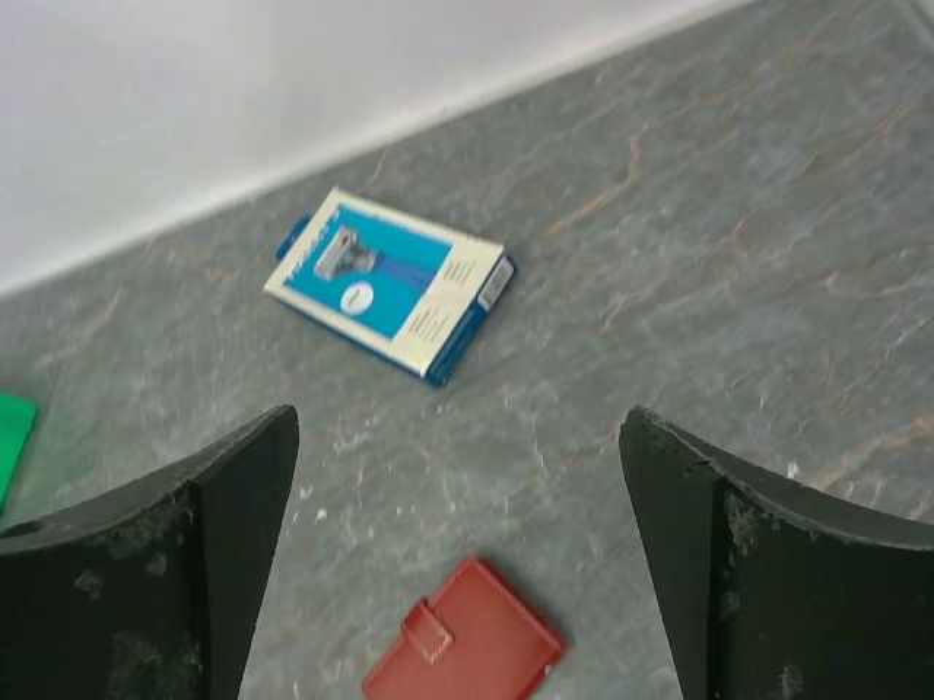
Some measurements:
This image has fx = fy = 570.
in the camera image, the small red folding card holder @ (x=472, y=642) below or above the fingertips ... below
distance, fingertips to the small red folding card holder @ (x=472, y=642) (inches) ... 9.4
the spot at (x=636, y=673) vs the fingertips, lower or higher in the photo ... lower
